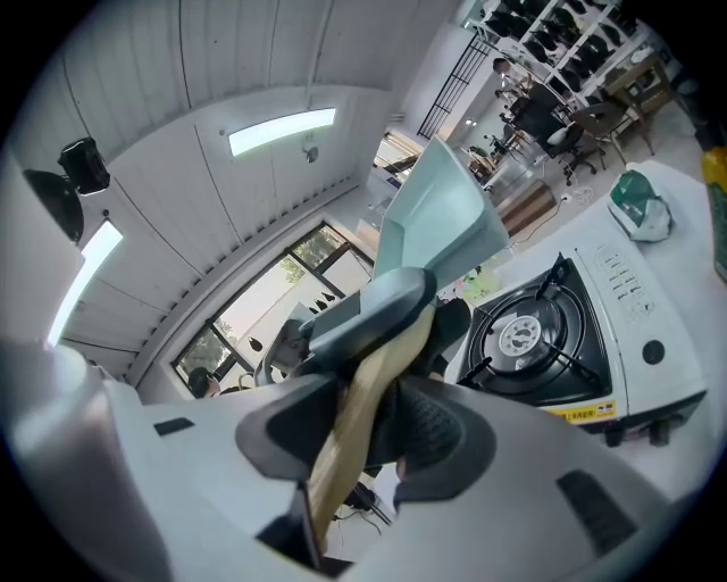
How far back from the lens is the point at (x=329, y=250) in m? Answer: 3.16 m.
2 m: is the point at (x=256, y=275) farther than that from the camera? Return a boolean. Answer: True
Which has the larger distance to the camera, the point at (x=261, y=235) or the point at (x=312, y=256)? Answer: The point at (x=312, y=256).
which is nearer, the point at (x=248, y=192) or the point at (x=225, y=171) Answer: The point at (x=225, y=171).
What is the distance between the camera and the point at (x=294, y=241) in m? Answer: 2.91 m.
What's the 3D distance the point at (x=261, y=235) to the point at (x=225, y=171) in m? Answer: 1.21 m.
